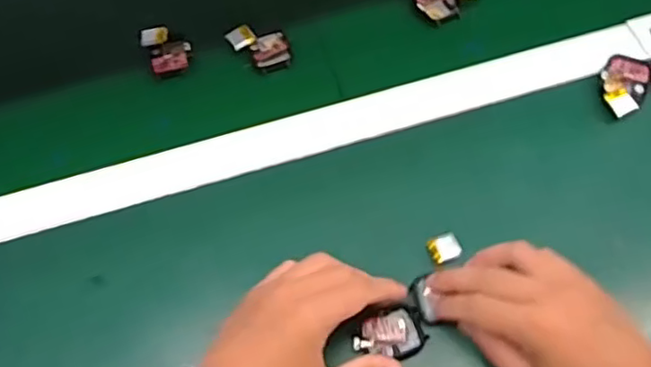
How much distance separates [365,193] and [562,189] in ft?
0.521

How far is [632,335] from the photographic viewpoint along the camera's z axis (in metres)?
0.375

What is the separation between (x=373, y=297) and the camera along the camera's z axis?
1.287 feet

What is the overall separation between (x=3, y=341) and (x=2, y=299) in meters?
0.031

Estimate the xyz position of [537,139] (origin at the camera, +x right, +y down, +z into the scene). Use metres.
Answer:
(0.175, -0.036, 0.503)

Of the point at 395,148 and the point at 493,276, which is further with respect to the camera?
the point at 395,148

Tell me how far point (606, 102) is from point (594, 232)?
0.350 feet

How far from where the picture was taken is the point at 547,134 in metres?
0.504

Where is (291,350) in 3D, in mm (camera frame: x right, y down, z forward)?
(-20, 101, 368)

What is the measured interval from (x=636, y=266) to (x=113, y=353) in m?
0.409

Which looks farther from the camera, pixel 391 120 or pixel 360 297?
pixel 391 120

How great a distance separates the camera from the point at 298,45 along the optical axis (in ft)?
1.827

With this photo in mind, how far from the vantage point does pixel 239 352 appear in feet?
1.219

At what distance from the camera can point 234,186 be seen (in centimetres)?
49.2

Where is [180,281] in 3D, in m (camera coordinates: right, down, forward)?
(-0.112, 0.077, 0.475)

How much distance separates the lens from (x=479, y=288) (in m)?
0.402

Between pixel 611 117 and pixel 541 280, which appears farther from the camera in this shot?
pixel 611 117

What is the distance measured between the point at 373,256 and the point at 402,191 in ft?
0.196

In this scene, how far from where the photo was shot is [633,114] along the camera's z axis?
0.492m

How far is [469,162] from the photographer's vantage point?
0.500 metres

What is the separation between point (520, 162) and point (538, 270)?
12.9 centimetres

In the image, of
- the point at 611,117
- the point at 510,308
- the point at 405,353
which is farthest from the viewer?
the point at 611,117

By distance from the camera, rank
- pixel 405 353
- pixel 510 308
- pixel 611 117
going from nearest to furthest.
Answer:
pixel 510 308 < pixel 405 353 < pixel 611 117
